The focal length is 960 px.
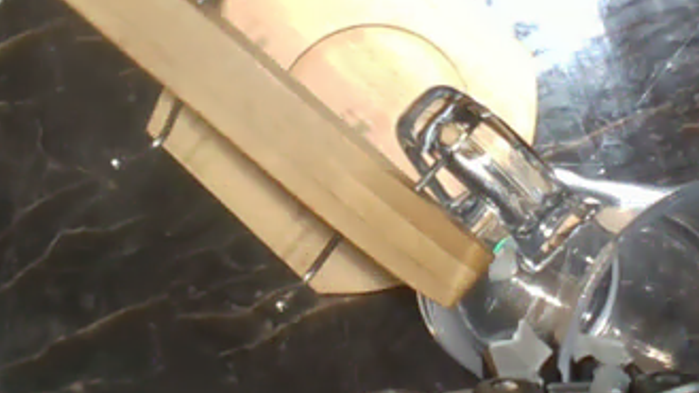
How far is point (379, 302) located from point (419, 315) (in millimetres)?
20

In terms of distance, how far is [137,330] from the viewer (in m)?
0.48

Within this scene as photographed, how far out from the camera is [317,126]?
0.793ft

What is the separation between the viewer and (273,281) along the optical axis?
470 millimetres

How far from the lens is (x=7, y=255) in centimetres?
49.5

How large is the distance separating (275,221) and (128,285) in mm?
82

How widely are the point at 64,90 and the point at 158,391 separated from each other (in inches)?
6.17

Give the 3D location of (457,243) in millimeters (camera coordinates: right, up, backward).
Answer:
(28, -12, -245)

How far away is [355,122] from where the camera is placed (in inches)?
17.90

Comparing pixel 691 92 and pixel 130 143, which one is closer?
pixel 691 92

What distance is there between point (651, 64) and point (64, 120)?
0.29 m

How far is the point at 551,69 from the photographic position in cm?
44.2

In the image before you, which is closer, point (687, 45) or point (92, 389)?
point (687, 45)

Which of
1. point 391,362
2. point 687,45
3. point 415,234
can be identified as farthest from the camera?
point 391,362

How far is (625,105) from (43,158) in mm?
286

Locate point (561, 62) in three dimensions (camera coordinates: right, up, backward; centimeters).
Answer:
(9.9, 6.2, -44.1)

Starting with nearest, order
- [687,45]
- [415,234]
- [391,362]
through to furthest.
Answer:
[415,234] → [687,45] → [391,362]

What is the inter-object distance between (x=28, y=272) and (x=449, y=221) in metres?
0.31

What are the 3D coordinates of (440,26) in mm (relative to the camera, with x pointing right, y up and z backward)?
(43, 80, -447)

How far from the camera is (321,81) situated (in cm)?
45.6

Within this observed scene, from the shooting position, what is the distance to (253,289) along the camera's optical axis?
18.58 inches

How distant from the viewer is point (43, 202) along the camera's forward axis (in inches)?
19.33
